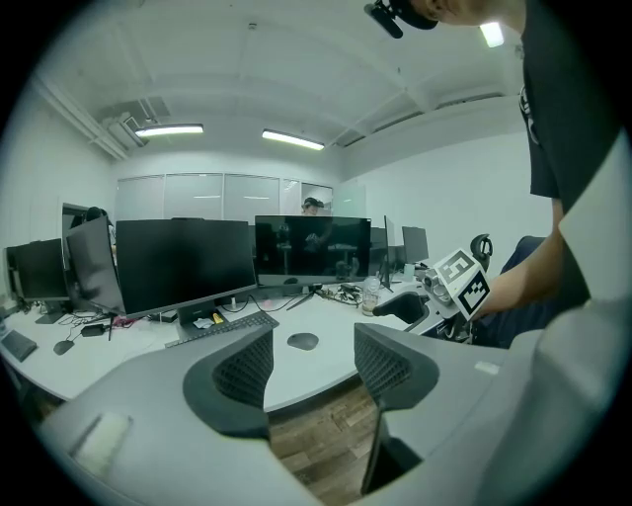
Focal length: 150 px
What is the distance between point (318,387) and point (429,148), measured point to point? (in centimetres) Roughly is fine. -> I'd say 348 centimetres.
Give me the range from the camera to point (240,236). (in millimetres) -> It's 644 millimetres away.
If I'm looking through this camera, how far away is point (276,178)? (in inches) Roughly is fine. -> Somewhere near 121 inches.
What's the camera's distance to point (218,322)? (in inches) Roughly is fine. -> About 21 inches.
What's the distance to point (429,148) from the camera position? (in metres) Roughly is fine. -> Depth: 2.00 metres.
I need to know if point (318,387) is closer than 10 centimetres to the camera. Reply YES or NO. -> NO
